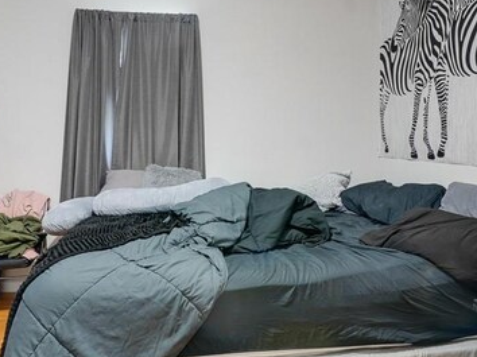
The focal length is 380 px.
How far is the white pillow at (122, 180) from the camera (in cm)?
290.6
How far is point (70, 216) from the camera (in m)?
2.311
